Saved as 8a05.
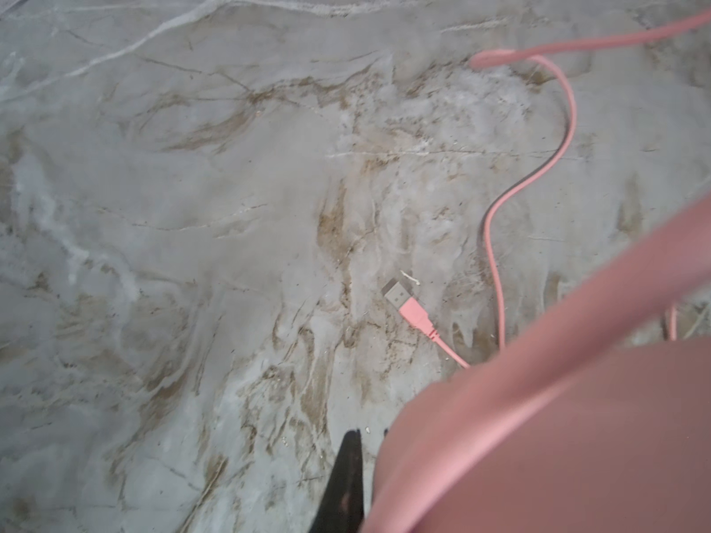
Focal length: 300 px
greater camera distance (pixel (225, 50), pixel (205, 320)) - Pixel (225, 50)
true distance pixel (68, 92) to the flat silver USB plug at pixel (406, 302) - 31.8cm
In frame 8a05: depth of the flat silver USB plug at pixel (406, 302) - 22.6cm
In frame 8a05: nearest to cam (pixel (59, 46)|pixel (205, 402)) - Pixel (205, 402)
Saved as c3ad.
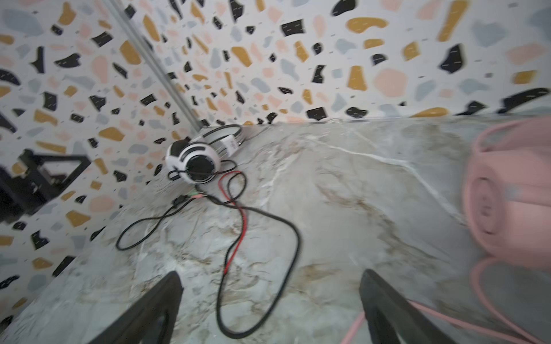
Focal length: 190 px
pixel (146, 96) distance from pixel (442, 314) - 86.5cm
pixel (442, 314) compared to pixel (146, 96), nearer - Pixel (442, 314)
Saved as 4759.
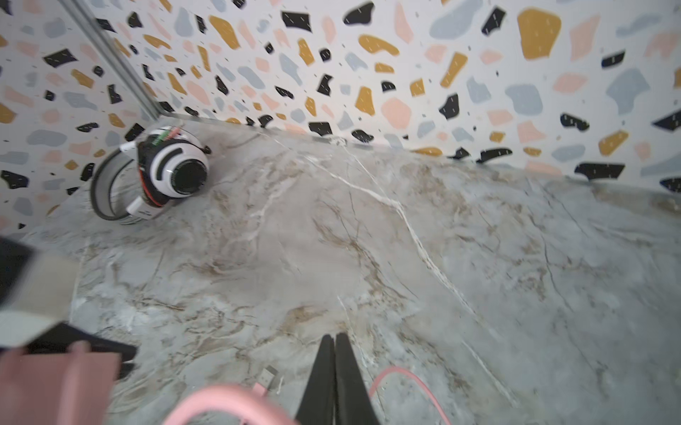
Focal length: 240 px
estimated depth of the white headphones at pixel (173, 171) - 40.7cm
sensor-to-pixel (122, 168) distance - 51.0cm
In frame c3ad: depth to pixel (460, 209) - 24.2cm
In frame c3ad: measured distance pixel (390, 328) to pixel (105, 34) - 86.8cm
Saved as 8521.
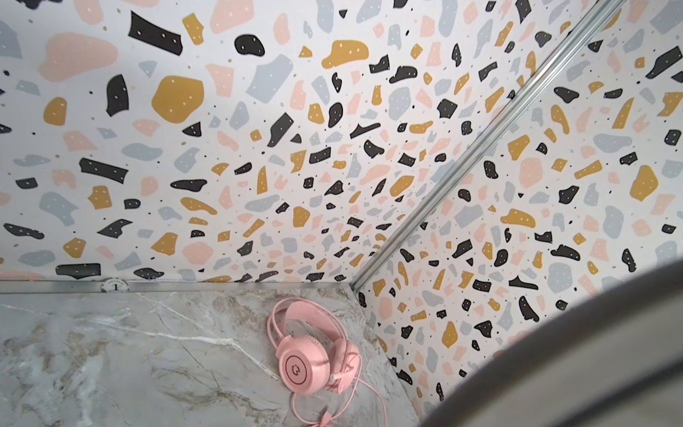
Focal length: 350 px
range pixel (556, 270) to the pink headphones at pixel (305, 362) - 55.8cm
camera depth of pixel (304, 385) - 61.1cm
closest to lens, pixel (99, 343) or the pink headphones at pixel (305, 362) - Pixel (99, 343)
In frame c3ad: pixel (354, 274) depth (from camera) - 23.9cm
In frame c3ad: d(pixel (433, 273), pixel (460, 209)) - 9.0cm
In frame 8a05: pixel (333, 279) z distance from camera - 23.6cm
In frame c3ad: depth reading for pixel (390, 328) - 7.7cm
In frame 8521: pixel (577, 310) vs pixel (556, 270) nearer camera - Pixel (577, 310)
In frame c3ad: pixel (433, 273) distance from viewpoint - 21.1cm
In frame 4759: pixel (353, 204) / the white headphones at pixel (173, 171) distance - 31.2cm
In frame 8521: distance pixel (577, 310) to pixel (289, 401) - 66.9cm
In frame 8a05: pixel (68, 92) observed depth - 27.0cm
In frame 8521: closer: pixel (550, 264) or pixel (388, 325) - Pixel (550, 264)
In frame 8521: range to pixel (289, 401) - 62.8cm
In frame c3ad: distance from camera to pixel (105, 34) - 58.4cm
